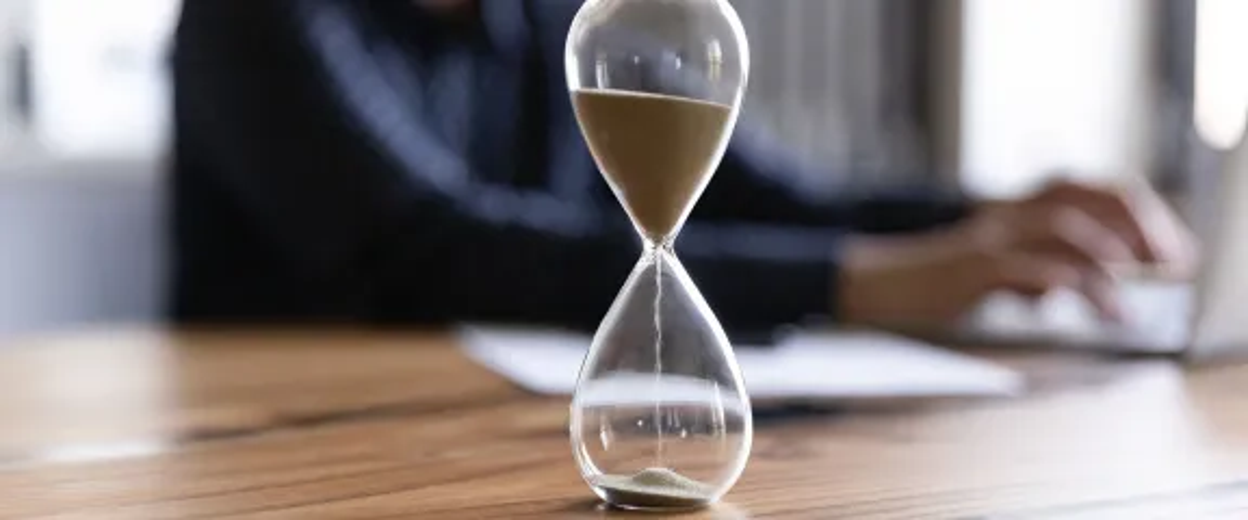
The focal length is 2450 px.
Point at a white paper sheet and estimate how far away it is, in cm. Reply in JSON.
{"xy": [765, 367], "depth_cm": 125.9}
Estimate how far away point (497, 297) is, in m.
1.62
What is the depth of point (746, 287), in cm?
156.6
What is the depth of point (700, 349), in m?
0.97
